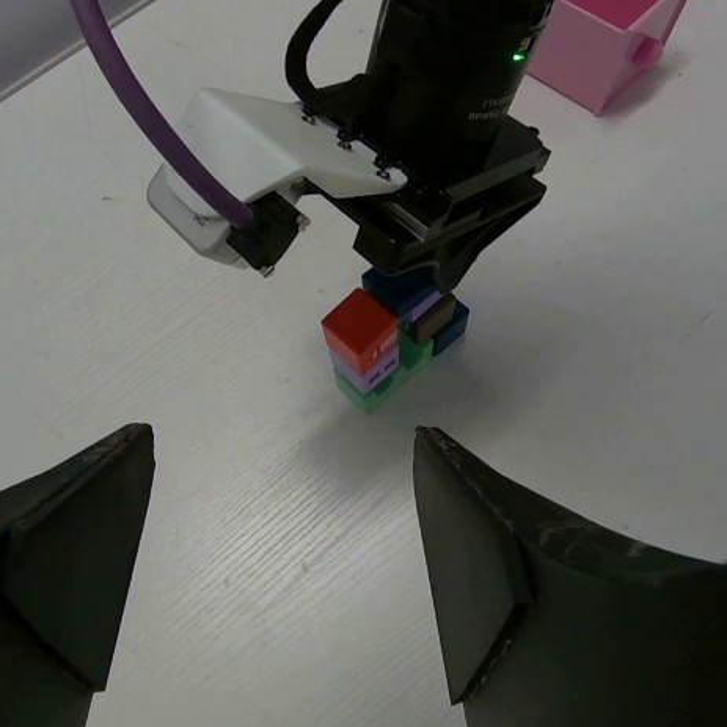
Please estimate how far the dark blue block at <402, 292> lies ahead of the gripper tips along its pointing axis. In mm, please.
159 mm

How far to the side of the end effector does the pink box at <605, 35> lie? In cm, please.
right 20.8 cm

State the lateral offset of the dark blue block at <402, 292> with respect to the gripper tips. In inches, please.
right 2.3 in

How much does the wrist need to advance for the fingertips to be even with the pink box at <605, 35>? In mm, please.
358 mm

